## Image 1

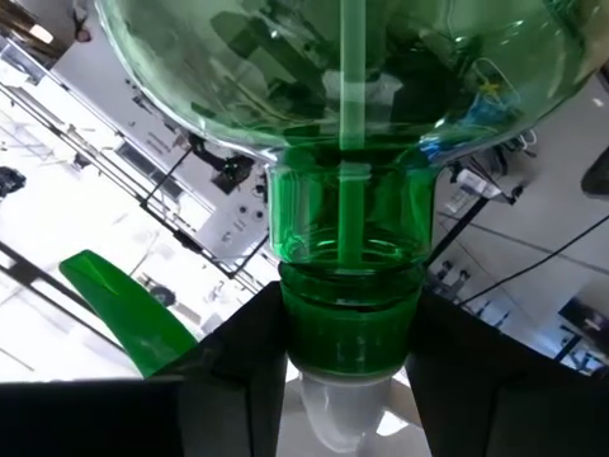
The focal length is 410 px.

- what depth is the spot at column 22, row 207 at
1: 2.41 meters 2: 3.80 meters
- 2
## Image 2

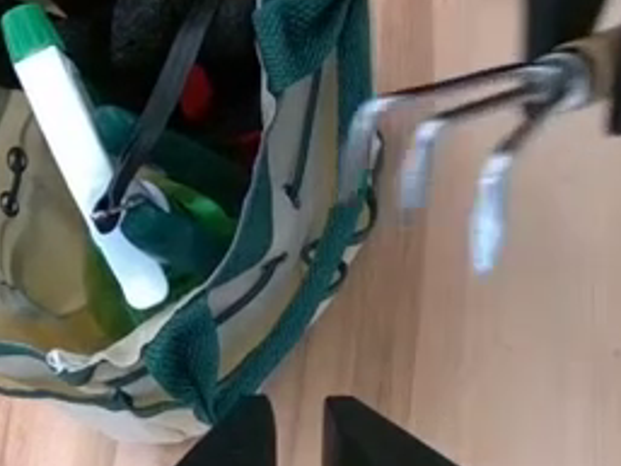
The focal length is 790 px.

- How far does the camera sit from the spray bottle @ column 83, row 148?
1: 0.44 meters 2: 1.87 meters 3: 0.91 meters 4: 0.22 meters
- 4
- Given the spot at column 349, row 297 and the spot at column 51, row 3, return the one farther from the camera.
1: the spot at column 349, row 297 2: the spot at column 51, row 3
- 1
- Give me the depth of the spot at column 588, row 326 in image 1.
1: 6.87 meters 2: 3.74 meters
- 2
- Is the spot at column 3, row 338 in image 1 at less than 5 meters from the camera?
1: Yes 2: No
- 1
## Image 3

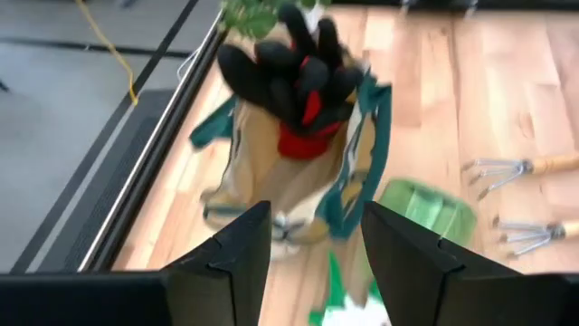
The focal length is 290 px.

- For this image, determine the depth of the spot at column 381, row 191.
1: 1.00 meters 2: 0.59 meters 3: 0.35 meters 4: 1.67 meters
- 3
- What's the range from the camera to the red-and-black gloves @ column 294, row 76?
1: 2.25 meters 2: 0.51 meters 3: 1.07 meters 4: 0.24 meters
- 4
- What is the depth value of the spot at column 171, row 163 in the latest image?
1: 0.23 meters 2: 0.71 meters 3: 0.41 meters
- 3
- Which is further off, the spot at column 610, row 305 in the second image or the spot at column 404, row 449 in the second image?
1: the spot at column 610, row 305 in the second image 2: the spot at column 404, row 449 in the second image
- 1
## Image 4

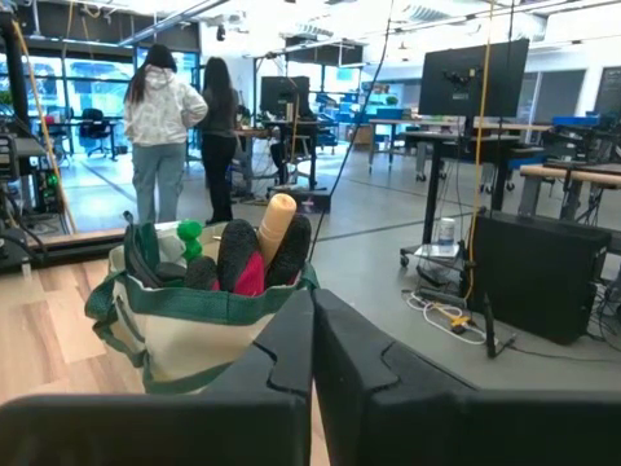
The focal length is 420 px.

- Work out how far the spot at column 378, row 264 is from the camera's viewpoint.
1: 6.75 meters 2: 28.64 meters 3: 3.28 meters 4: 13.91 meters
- 3
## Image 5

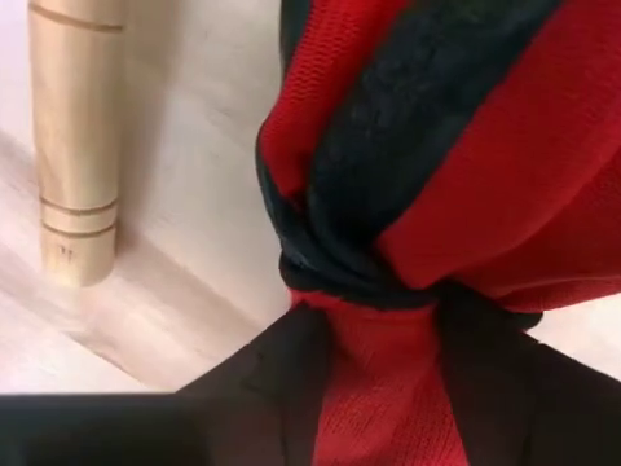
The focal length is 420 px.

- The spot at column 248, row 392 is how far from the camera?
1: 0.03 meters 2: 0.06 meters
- 2
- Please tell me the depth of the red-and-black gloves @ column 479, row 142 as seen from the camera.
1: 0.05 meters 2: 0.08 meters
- 2
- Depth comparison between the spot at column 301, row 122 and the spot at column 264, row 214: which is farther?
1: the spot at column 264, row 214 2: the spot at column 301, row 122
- 1
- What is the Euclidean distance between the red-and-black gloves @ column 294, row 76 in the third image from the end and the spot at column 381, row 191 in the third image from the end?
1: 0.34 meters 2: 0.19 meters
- 2
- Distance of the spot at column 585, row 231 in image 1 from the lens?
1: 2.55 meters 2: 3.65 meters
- 1
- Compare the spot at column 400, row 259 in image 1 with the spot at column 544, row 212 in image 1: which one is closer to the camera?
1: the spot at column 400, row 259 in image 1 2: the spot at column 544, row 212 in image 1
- 1
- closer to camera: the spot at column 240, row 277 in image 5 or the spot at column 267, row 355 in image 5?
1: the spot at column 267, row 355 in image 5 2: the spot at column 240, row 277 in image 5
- 1
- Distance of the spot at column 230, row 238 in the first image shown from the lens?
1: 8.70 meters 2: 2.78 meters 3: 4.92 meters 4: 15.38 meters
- 3
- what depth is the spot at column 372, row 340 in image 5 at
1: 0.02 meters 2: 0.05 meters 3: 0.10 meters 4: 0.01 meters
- 3
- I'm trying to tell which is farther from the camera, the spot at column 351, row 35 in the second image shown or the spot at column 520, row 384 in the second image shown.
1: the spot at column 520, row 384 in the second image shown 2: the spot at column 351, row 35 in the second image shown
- 1
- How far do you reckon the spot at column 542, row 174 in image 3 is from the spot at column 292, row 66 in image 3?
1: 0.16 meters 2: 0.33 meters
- 2
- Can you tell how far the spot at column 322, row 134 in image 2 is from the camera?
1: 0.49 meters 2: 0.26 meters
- 2
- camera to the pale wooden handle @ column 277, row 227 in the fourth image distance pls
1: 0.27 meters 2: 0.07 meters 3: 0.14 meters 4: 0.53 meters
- 1
